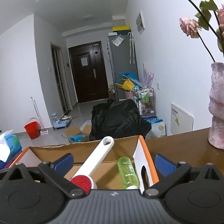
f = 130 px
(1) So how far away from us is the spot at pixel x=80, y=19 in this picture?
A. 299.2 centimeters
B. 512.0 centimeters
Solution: A
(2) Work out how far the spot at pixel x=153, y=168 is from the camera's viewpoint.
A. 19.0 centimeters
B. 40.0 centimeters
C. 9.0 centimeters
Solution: A
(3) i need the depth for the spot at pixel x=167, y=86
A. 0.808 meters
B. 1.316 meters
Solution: B
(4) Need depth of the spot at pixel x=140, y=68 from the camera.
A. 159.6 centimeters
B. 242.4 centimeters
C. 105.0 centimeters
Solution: B
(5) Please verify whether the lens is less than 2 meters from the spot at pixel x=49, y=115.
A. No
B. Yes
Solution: A
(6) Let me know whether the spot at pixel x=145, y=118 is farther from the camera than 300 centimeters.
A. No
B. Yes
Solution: A
